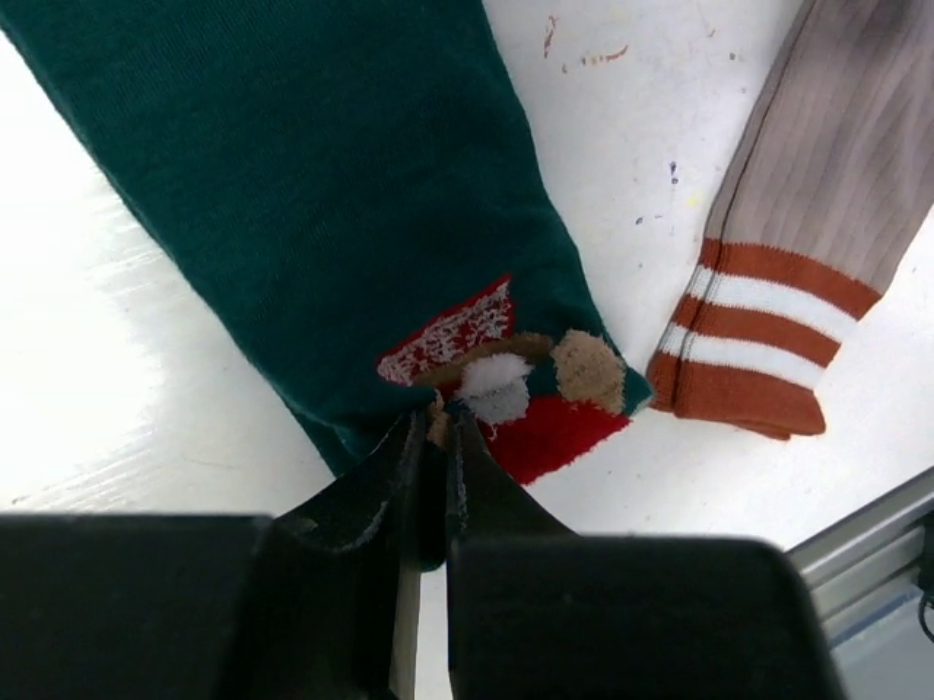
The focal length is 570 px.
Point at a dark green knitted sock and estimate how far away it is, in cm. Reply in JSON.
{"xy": [326, 156], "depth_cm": 11.9}
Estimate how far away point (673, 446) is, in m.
0.201
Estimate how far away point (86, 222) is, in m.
0.118
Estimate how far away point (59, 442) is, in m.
0.132
